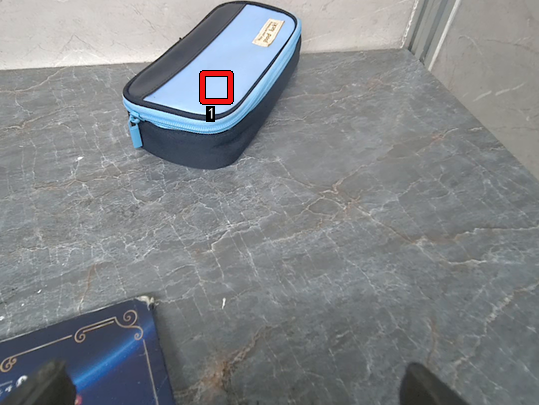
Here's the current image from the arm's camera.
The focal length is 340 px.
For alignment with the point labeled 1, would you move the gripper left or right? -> Hmm, left.
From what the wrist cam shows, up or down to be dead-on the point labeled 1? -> Shift up, then it points at the point labeled 1.
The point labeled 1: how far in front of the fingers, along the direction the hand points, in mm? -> Roughly 226mm ahead of the tips.
